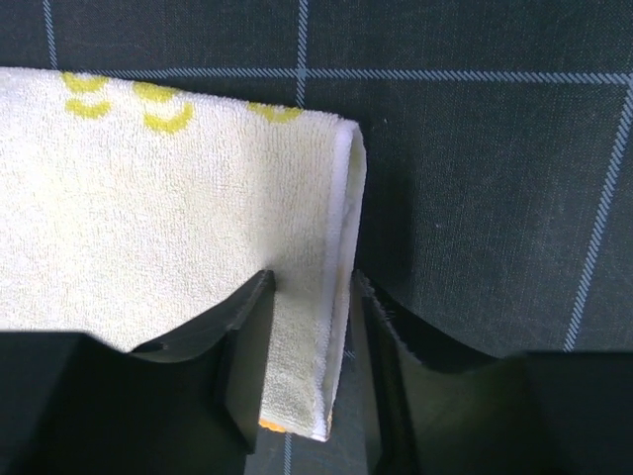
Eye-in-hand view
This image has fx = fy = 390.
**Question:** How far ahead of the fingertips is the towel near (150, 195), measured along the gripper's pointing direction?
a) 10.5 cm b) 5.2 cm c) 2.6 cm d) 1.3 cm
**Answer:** c) 2.6 cm

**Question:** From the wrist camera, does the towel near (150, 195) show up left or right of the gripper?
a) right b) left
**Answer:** b) left

